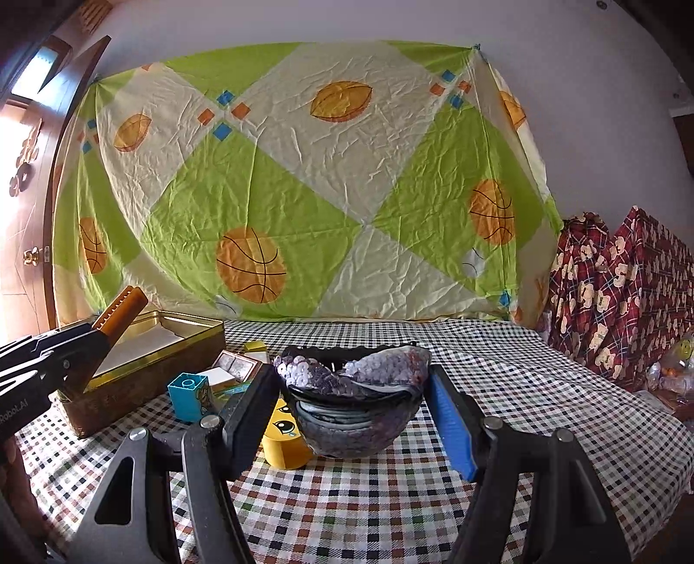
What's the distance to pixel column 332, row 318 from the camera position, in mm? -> Roughly 564 mm.
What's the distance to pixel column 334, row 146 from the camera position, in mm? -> Roughly 494 mm.
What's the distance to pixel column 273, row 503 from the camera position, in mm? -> Roughly 133 mm.
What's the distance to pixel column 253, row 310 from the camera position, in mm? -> Roughly 549 mm.
